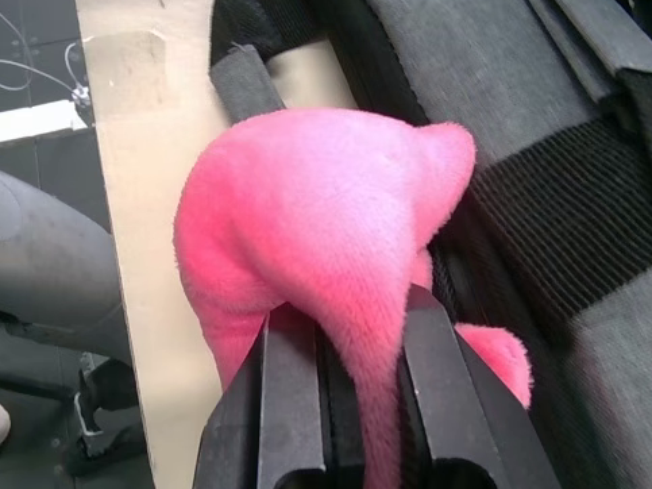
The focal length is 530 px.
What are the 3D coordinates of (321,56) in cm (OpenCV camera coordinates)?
(-0.2, -7.2, 20.5)

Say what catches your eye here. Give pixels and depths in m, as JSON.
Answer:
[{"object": "fluffy pink plush charm", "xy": [313, 216], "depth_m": 0.074}]

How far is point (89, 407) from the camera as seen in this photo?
2.087ft

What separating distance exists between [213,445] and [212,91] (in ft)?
0.54

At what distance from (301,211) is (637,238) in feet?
0.28

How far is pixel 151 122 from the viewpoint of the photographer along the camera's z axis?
0.634 feet

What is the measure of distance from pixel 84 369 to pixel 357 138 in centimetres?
59.9

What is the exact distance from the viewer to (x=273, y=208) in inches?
3.05

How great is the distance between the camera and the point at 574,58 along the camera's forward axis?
14.3 cm

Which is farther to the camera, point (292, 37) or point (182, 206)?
point (292, 37)

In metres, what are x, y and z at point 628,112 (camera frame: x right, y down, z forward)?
(0.072, -0.031, 0.132)

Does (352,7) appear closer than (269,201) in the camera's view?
No

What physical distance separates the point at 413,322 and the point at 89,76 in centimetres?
18.1

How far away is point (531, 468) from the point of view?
6.0cm

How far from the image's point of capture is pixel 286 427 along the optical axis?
62 mm

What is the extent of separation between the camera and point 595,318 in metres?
0.12

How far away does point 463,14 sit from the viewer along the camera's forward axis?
0.16m

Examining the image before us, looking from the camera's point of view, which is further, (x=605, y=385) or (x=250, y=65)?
(x=250, y=65)
